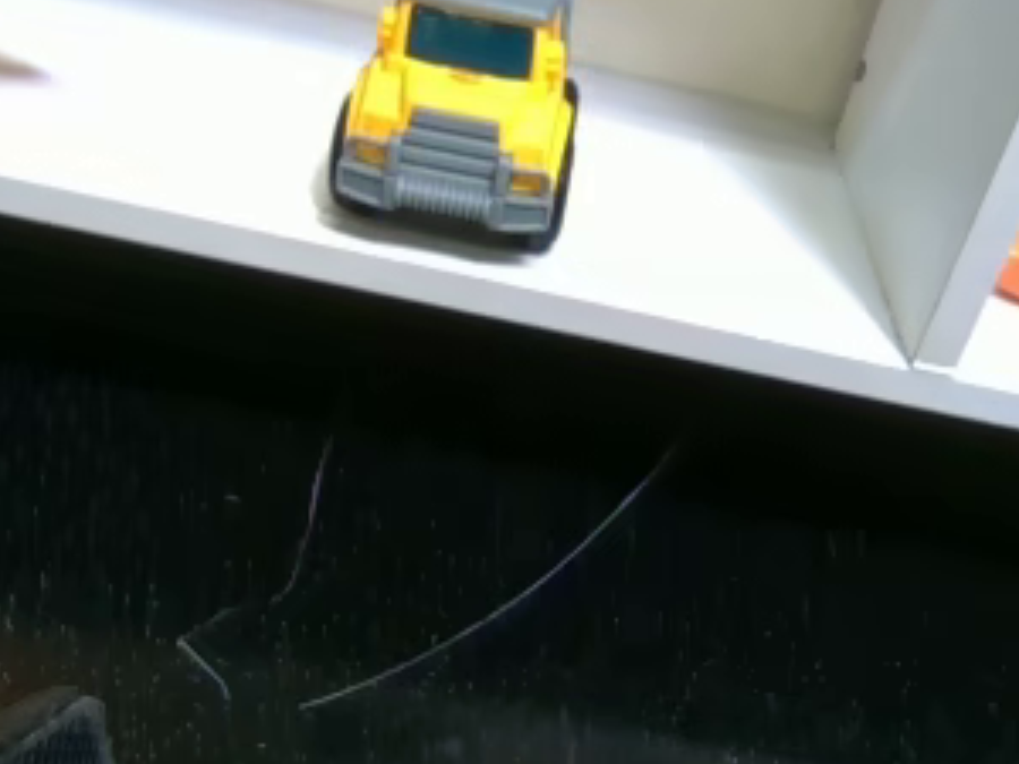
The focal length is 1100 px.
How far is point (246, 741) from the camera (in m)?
0.267
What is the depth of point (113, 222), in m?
0.290
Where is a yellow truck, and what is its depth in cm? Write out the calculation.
Position in the image: (453, 134)
Edges: (376, 54), (575, 98)
Apparent size = √((575 - 376)² + (98 - 54)²) = 204 px
Real size ≈ 5.2 cm
Depth = focal length · real size / apparent size = 1100 · 5.2 / 204 = 28.0 cm
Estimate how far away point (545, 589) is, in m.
0.331
